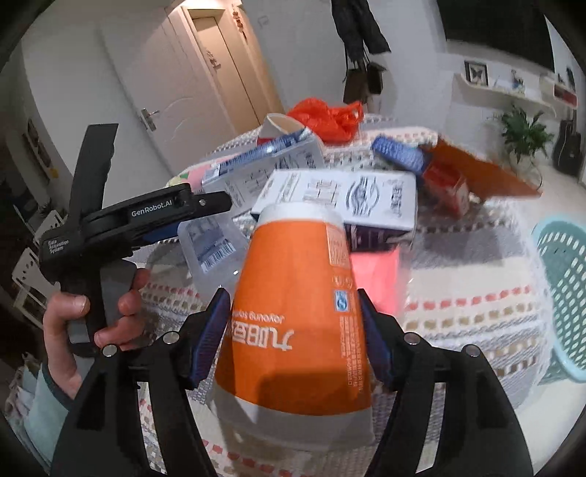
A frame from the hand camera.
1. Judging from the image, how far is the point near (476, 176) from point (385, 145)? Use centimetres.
8.2 cm
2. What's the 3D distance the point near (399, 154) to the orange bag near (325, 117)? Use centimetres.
16.2 cm
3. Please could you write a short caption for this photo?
Gripper over a cluttered table of packages
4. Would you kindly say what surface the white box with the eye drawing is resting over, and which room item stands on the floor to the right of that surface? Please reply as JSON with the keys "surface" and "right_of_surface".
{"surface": "table covered with a patterned cloth", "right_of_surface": "teal basket with holes"}
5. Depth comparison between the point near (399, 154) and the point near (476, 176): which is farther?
the point near (399, 154)
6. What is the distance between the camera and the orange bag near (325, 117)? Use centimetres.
27.8 cm
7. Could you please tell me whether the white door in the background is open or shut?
The white door with the handle appears to be shut.
